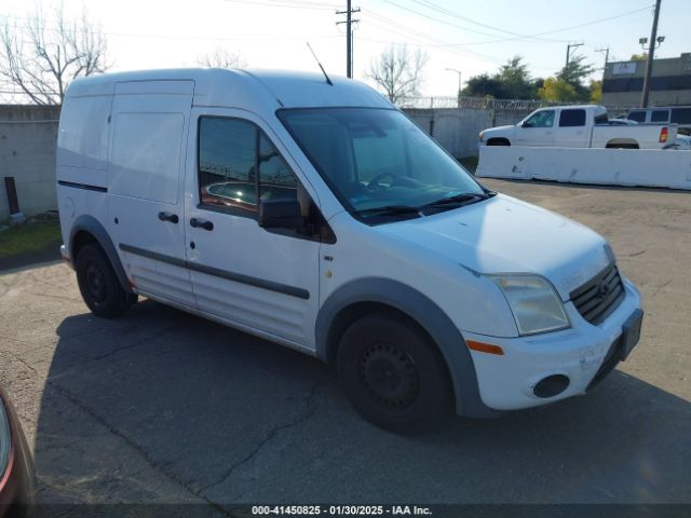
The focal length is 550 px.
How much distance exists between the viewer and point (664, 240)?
8.07m

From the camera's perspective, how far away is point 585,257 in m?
3.21

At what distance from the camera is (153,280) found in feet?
14.8

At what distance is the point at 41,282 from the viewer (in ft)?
21.8

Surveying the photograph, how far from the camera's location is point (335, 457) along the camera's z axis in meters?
3.06

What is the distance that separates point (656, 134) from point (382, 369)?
16946mm

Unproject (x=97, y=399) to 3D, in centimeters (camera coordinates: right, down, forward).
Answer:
(-168, 95, 371)

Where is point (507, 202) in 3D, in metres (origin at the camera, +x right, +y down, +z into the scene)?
(1.18, -0.41, 3.98)

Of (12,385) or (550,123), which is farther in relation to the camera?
(550,123)

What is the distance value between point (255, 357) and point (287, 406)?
829mm

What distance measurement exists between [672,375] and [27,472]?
4.02 metres

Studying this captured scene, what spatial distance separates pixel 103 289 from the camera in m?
5.13

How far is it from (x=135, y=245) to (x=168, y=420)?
5.59 feet

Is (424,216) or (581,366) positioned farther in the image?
(424,216)

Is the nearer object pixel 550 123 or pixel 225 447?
pixel 225 447

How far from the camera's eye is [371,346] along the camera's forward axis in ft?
10.5

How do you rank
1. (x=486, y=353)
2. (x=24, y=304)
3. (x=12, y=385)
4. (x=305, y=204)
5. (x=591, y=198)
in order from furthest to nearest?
(x=591, y=198) > (x=24, y=304) > (x=12, y=385) > (x=305, y=204) > (x=486, y=353)

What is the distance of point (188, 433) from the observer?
3295 millimetres

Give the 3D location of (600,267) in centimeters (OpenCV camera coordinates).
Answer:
(154, 5, 331)

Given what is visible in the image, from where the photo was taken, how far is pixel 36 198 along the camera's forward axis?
9.96 metres

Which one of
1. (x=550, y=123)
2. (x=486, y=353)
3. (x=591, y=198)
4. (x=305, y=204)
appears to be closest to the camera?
(x=486, y=353)

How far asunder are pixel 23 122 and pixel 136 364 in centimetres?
757

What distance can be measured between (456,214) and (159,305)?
3489 mm
